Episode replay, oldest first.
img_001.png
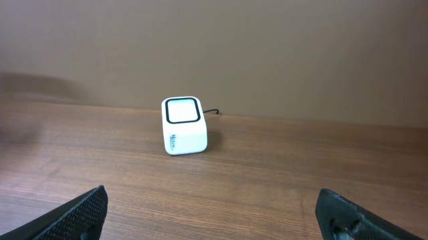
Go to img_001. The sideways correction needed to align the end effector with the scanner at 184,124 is 2.3 inches left.
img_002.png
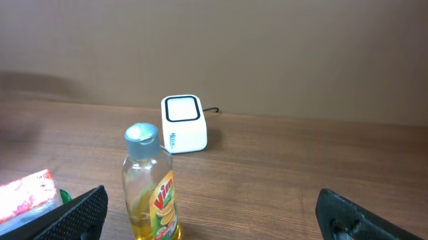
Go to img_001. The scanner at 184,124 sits 17.5 inches from the camera.
